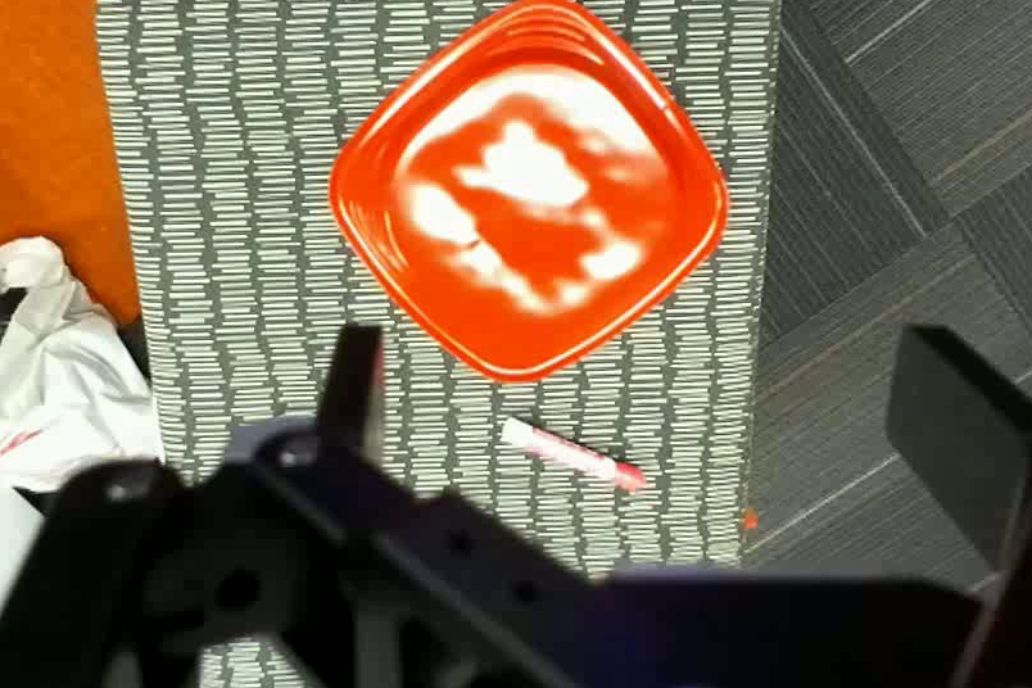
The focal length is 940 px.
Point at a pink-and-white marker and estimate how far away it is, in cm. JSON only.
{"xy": [538, 442], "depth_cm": 74.8}
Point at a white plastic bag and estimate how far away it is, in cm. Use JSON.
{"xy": [54, 413], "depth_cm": 118.5}
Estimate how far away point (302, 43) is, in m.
0.65
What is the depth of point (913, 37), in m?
1.23
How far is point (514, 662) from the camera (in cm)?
7.8
